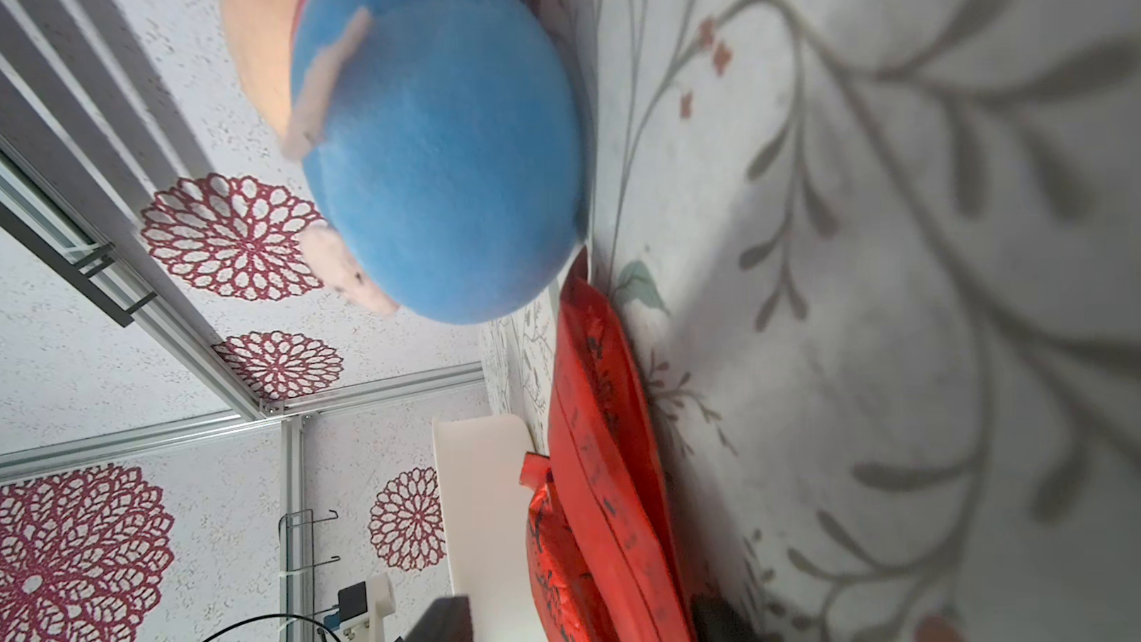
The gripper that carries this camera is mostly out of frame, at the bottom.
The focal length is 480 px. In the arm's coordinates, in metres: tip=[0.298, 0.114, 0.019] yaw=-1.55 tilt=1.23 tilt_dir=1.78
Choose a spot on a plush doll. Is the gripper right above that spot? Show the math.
Plush doll: at (435, 163)
Going straight down, the gripper lands at: (641, 606)
Offset right in the image: about -0.062 m
Offset up in the image: about 0.068 m
Image right, in the arm's axes = (cos(yaw), sin(yaw)) = (cos(-1.55), sin(-1.55)) = (0.021, -1.000)
Image up, in the arm's axes = (-sin(yaw), cos(yaw)) = (1.000, 0.021)
Move = offset right * image right + offset up * image up = -0.062 * (0.021, -1.000) + 0.068 * (1.000, 0.021) = (0.067, 0.063) m
Target = tip + move = (0.298, 0.114) + (0.067, 0.063) = (0.365, 0.177) m
Length of the move = sqrt(0.067^2 + 0.063^2) = 0.092 m
Lined up (within 0.02 m)? 0.092 >= 0.02, so no
